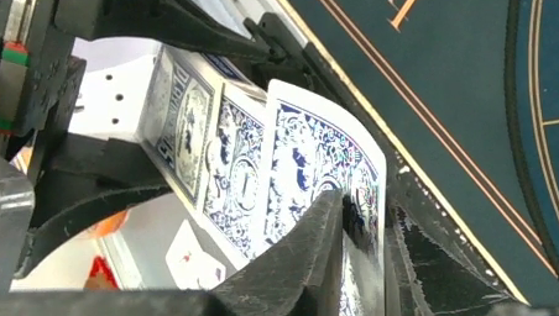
The surface at (281, 91) and the surface at (27, 70) are 3 in apart.
From where the picture was taken, the surface at (34, 228) is about 8 in away.
Taking depth into account, the surface at (9, 100) and the surface at (489, 269) are 13 in apart.
The distance from the camera to the surface at (371, 277) is 5 in.
The photo places the surface at (27, 70) at a depth of 7 in.
Taking depth into account, the surface at (207, 80) and the surface at (371, 277) are 5 in apart.
